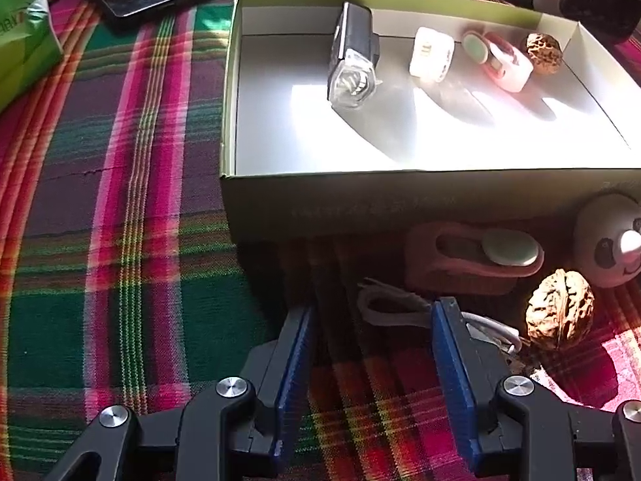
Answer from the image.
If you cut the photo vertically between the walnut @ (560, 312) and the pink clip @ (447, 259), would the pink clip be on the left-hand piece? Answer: Yes
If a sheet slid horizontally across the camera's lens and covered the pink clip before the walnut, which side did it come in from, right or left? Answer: Left
